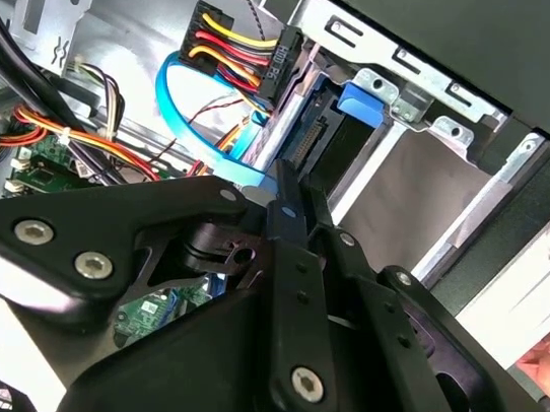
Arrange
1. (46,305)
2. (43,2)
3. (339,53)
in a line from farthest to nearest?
(43,2)
(339,53)
(46,305)

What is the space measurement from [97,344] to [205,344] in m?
0.02

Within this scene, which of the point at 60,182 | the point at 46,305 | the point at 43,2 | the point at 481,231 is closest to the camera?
the point at 46,305

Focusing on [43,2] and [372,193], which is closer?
[43,2]

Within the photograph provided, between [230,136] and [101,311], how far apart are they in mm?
183

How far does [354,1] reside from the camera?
11.8 cm

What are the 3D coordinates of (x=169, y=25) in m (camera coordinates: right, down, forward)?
(-0.072, -0.124, 0.276)

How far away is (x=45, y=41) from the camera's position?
225 millimetres

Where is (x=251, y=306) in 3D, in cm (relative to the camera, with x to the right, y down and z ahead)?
(-0.5, 2.2, 8.5)

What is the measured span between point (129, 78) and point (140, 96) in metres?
0.01

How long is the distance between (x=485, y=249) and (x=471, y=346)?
69 mm

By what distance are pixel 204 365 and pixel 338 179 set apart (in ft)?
0.37

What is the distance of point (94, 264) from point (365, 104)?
0.353 feet

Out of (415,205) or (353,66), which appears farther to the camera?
(415,205)

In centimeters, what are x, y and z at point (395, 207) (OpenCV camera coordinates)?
(7.6, 0.1, 25.6)

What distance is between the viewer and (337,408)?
0.06 meters

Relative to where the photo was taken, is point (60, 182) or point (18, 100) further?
point (60, 182)

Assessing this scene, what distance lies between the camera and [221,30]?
0.14 meters

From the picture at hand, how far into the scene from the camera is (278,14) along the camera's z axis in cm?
12.4

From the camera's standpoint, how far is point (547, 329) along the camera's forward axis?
40.4cm

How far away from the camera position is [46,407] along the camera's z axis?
0.06 meters

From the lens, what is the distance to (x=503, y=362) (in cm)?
42.5

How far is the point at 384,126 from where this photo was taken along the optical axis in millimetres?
158
